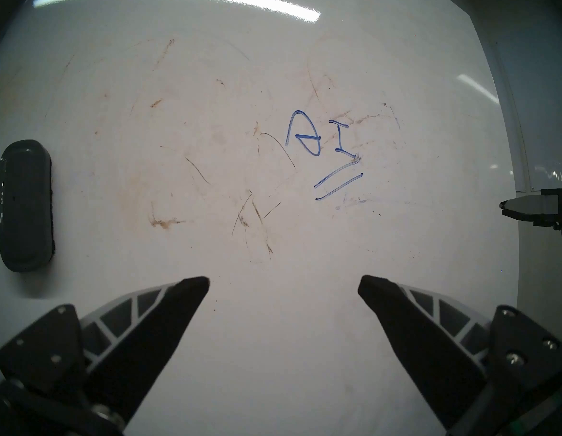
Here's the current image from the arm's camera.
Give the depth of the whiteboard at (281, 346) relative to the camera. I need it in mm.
286 mm
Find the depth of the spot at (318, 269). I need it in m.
0.310 m
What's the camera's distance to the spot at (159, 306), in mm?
77 mm
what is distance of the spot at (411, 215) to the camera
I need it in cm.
37.7 cm
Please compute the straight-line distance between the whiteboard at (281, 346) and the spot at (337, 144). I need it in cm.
28.7 cm
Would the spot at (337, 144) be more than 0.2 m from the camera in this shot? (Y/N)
Y
